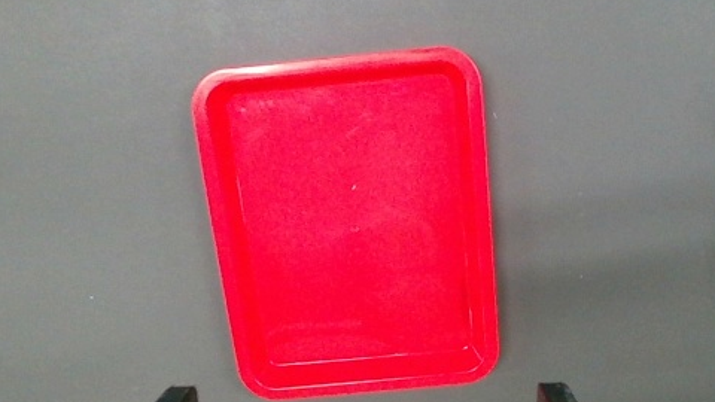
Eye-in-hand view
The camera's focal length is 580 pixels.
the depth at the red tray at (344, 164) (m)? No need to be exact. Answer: 0.56 metres.
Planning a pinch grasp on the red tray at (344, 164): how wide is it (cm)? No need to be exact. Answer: 26 centimetres.
